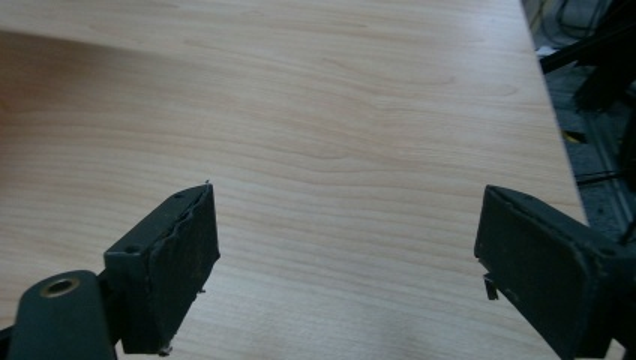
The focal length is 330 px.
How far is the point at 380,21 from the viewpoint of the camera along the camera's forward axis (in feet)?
0.942

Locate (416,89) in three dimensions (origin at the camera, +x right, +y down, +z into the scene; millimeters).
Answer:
(72, -65, 236)

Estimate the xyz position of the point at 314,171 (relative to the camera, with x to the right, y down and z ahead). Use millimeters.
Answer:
(-2, -5, 192)

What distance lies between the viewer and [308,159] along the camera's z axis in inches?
7.77

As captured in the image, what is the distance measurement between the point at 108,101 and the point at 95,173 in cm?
6.5

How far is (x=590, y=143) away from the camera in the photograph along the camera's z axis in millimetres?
1040

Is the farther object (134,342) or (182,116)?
(182,116)

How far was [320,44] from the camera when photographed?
0.266m

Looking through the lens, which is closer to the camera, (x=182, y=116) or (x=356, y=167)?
(x=356, y=167)

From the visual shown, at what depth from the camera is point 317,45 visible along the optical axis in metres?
0.265

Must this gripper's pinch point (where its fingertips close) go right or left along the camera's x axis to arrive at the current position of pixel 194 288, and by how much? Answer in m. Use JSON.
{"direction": "left", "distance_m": 0.041}

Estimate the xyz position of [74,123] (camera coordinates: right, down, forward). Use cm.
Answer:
(-16.1, -3.7, 21.4)

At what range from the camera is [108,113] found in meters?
0.220

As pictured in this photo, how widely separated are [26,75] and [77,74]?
0.121 feet

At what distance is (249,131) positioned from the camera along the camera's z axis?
21.0cm

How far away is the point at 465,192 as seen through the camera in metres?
0.184

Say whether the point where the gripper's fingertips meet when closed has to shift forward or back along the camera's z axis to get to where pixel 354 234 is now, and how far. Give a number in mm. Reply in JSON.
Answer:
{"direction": "forward", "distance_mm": 56}

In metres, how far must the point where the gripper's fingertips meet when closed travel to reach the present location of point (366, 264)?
0.060

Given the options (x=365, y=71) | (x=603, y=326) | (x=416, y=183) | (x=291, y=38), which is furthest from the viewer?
(x=291, y=38)

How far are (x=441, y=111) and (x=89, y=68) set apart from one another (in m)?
0.264

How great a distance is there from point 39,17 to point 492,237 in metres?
0.394

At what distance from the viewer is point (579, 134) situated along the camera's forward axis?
3.494 ft

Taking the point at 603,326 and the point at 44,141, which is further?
the point at 44,141

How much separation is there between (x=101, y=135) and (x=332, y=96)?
154mm

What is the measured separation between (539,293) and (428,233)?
9.9 cm

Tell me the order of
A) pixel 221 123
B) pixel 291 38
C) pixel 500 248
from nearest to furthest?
1. pixel 500 248
2. pixel 221 123
3. pixel 291 38

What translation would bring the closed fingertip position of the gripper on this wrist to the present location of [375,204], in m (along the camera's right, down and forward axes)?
(0.023, 0.007, 0.067)
